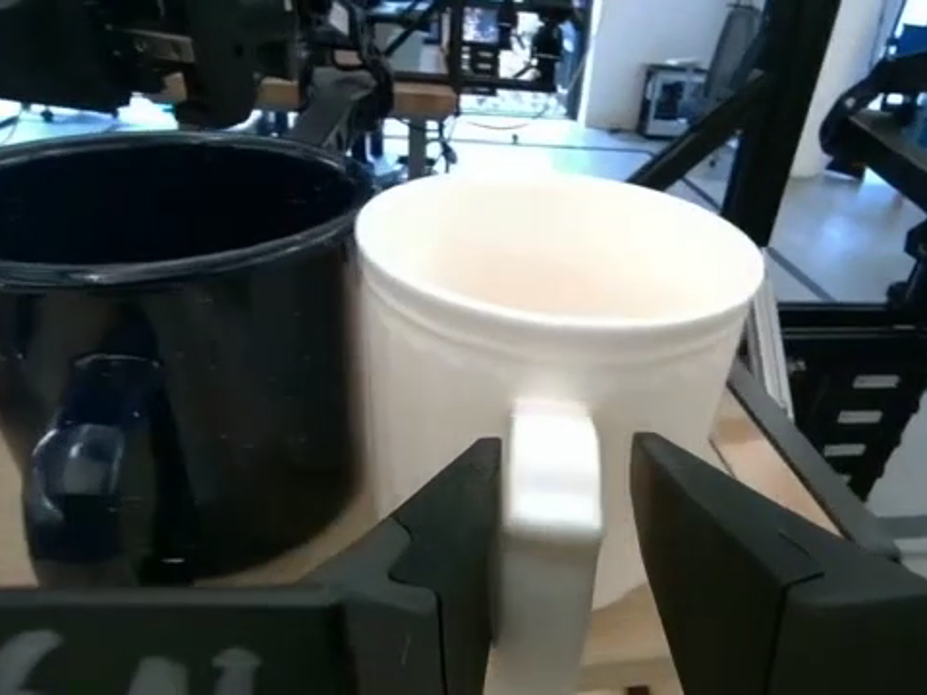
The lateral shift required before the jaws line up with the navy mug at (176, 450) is eight centimetres left.
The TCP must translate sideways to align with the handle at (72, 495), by eight centimetres left.
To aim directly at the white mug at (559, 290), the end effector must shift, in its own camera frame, up.
